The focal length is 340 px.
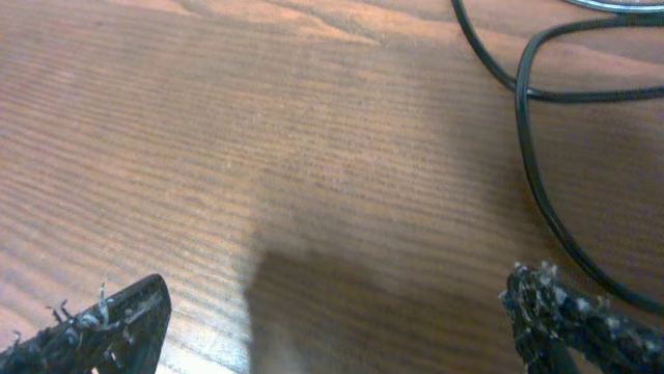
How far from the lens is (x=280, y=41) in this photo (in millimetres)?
170

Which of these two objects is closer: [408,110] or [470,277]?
[470,277]

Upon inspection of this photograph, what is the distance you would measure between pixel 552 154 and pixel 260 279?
0.406ft

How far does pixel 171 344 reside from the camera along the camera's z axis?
0.124 metres

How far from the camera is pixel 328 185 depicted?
0.139m

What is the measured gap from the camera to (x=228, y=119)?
6.18 inches

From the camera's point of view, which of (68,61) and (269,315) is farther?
(68,61)

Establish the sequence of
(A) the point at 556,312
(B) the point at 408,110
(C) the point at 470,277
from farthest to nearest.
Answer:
(B) the point at 408,110 → (C) the point at 470,277 → (A) the point at 556,312

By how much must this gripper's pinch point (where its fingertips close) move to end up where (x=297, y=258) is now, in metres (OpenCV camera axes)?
(-0.012, -0.007, 0.035)

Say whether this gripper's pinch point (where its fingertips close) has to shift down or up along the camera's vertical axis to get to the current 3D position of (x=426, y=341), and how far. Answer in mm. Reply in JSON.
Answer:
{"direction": "down", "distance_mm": 18}

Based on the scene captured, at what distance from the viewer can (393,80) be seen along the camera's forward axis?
0.502 feet

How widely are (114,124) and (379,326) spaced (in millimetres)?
154

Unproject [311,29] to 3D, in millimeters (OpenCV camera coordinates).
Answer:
(-9, -79, 170)

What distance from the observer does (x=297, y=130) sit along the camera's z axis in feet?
0.492

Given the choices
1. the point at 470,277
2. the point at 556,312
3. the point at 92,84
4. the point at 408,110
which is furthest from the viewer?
the point at 92,84

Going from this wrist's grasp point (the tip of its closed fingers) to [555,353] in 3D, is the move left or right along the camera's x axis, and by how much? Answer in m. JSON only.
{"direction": "right", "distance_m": 0.055}

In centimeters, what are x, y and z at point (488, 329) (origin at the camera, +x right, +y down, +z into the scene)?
(5.4, 4.9, 11.3)

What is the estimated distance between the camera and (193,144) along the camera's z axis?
6.07 inches

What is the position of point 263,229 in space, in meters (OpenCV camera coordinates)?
(-0.026, 0.018, 0.135)

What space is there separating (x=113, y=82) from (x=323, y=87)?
4.41 inches

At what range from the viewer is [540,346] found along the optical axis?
0.269ft

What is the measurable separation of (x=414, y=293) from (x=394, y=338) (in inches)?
0.65

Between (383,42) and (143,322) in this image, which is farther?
(383,42)

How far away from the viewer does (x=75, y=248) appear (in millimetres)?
143

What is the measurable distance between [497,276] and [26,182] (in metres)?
0.210

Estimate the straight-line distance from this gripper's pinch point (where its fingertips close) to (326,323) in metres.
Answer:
0.029
